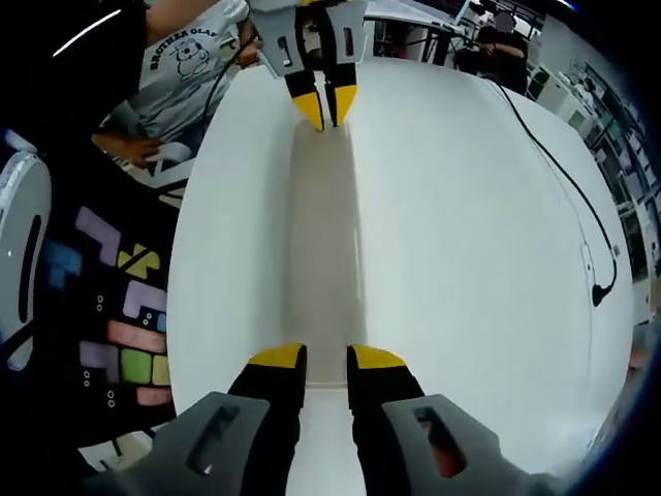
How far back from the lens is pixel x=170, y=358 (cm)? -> roughly 14.7 centimeters
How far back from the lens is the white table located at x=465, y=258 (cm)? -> roughly 16.8 centimeters
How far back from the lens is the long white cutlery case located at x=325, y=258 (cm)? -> roughly 13.0 centimeters
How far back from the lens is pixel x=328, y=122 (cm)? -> roughly 18.8 centimeters
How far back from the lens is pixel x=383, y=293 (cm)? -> roughly 16.3 centimeters
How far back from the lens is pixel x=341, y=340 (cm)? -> roughly 11.7 centimeters
